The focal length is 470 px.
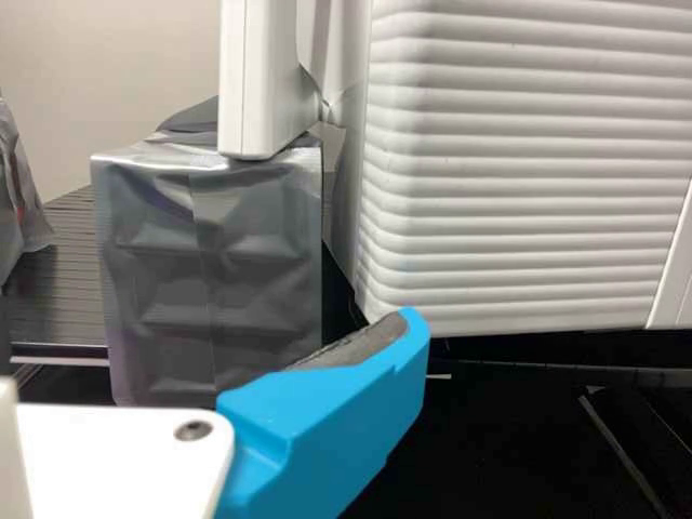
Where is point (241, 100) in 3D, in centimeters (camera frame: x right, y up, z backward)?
(-3.8, 5.9, -17.3)

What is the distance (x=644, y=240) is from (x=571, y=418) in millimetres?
293

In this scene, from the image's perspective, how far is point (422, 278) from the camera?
0.19m

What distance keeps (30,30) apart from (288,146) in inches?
35.05

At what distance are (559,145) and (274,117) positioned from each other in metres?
0.11

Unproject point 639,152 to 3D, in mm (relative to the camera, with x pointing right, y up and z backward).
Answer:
(112, 41, -182)

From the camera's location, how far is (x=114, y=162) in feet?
0.64

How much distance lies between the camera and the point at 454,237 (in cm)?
18.5

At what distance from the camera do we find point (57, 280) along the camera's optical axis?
374 mm

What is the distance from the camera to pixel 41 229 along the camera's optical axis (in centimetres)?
43.0

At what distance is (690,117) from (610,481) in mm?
314

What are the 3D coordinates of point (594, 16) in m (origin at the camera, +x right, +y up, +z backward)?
(0.084, 0.082, -0.161)

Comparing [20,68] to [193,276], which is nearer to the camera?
[193,276]

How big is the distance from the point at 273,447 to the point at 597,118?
16.8 cm

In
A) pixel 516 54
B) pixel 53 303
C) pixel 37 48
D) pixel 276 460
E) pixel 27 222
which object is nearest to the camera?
pixel 276 460

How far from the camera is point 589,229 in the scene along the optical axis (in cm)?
19.1

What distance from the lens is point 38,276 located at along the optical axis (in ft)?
1.25

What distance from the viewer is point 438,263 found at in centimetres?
18.9

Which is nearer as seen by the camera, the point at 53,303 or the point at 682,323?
the point at 682,323

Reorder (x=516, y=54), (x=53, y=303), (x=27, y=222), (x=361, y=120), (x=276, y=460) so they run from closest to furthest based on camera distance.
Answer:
1. (x=276, y=460)
2. (x=516, y=54)
3. (x=361, y=120)
4. (x=53, y=303)
5. (x=27, y=222)

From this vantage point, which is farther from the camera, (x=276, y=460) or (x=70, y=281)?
(x=70, y=281)

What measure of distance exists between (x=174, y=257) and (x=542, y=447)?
13.94 inches

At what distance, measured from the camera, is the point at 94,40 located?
2.735 ft
